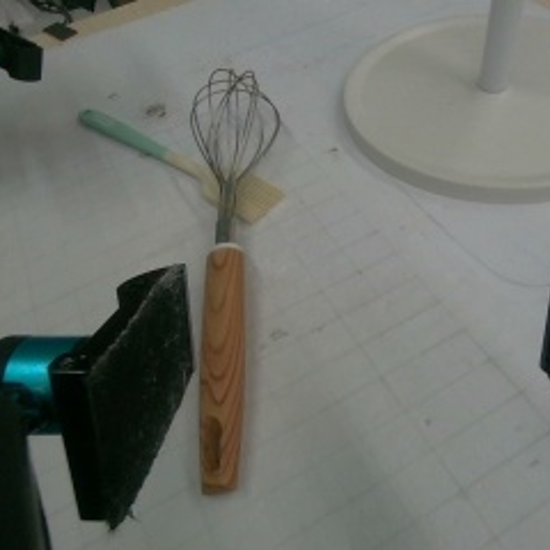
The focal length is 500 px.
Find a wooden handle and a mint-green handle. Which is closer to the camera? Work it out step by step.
Wooden handle: pixel (223, 319), depth ≈ 23.6 cm
Mint-green handle: pixel (99, 120), depth ≈ 38.3 cm
Compare the depths: 23.6 < 38.3
Answer: wooden handle
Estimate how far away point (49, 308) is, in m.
0.281
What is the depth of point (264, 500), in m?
0.204
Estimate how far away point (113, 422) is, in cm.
7.0
